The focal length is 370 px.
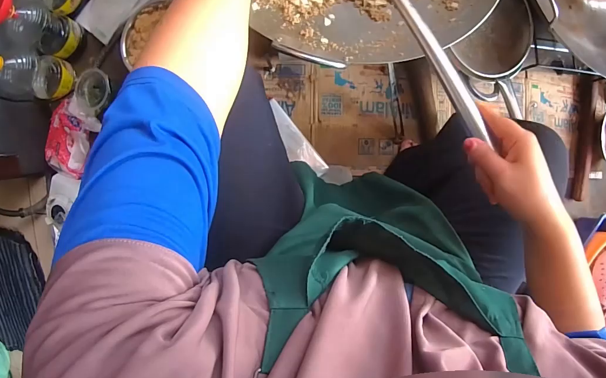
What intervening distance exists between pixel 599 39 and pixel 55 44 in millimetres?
1392

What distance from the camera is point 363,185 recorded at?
0.751 meters

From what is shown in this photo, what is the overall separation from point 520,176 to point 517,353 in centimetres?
17.0

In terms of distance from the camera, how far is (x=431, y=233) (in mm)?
476

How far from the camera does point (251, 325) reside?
19.7 cm

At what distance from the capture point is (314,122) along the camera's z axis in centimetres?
82.9

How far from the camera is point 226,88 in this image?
0.322 metres

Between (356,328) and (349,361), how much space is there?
0.080 ft

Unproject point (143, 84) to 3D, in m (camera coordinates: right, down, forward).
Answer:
(-0.124, -0.076, 0.253)

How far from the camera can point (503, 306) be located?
0.833 ft

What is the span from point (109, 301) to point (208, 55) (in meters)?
0.234

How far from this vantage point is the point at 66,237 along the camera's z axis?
7.35 inches

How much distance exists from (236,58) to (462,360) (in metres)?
0.312

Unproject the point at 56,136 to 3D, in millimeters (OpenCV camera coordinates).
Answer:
(-610, -104, 738)

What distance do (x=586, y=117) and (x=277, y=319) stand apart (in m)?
1.100

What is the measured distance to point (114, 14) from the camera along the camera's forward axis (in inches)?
29.23

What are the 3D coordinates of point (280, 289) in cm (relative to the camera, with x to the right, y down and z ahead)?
(-1.5, 6.7, 23.4)

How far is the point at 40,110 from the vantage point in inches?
28.62
